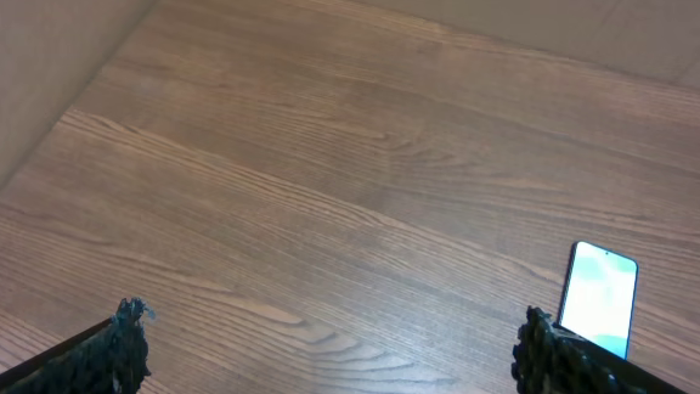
Q: The spot at pixel (490, 275) vs the spot at pixel (459, 141): is the first one nearer the camera? Reply YES or NO.
A: YES
Q: Depth of the spot at pixel (176, 370) from the viewer?
A: 43.8 cm
Q: Determine whether the spot at pixel (333, 283) is positioned farther from the camera than the spot at pixel (588, 135). Reply YES or NO.
A: NO
